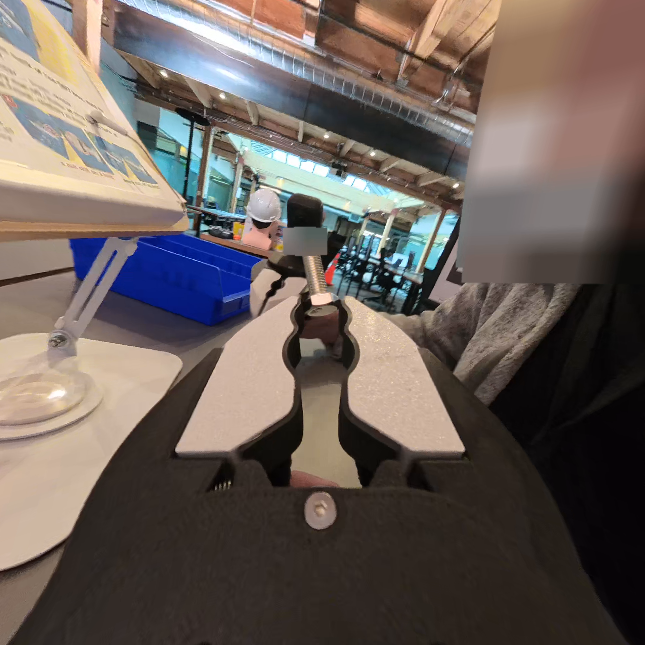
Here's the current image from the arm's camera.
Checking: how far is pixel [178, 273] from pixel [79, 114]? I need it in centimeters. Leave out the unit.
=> 22.6
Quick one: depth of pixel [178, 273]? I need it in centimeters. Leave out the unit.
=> 42.0
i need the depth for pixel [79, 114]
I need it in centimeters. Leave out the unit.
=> 21.4
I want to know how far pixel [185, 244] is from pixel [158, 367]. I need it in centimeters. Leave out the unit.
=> 41.5
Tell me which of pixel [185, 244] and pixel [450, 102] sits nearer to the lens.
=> pixel [185, 244]
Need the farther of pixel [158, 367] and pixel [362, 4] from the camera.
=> pixel [362, 4]
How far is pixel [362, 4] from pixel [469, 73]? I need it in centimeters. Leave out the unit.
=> 150.7
